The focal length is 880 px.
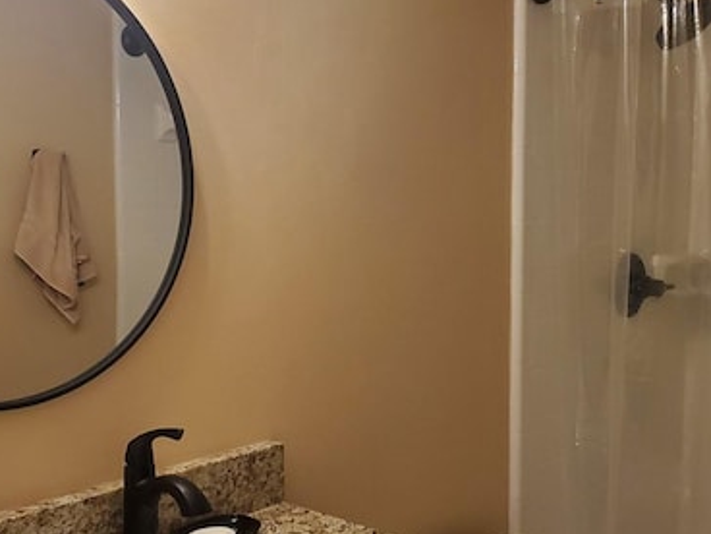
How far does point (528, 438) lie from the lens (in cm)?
226

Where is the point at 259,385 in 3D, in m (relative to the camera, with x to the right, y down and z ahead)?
(-0.18, 0.22, 1.61)

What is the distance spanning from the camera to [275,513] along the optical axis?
1.55 meters

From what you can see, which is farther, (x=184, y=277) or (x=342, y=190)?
(x=342, y=190)

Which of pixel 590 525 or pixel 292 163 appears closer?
pixel 292 163

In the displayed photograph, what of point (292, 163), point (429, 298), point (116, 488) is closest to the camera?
point (116, 488)

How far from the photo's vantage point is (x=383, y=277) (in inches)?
73.7

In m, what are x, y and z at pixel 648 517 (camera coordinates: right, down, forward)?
(0.73, 0.63, 2.27)

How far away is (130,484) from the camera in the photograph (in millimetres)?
1283

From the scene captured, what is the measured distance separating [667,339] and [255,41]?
1.32 metres

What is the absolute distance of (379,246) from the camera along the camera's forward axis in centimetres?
186

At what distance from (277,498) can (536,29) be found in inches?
52.5

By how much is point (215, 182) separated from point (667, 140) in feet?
3.92

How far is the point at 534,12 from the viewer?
7.35ft

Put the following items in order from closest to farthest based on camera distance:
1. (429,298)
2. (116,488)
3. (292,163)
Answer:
(116,488), (292,163), (429,298)

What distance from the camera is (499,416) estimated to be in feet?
7.26

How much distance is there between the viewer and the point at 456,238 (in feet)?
6.78

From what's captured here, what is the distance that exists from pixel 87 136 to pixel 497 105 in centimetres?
115

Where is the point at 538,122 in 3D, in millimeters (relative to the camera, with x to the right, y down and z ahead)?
(453, -359, 2259)

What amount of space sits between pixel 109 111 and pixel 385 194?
2.26 ft

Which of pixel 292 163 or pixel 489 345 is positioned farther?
pixel 489 345

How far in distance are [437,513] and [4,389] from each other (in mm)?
1127

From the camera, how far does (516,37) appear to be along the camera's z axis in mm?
2213
